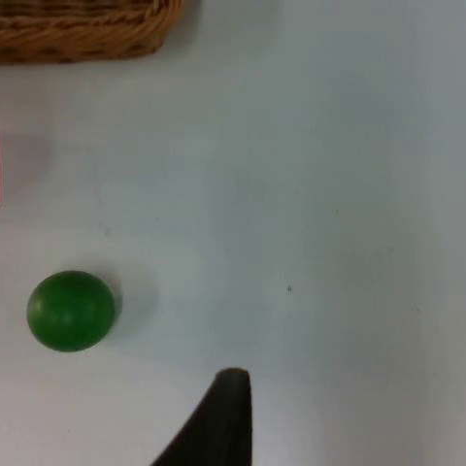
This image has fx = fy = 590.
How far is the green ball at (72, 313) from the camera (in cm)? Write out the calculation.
True size ~ 4.4 cm
Endpoints: (49, 276), (92, 345)
Apparent size = sqrt((92 - 49)**2 + (345 - 276)**2) = 81 px
Distance from the camera = focal length * true size / apparent size = 590 * 4.4 / 81 = 32.0 cm
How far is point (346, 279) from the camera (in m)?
0.352
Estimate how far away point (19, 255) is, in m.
0.357
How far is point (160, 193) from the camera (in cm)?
36.4
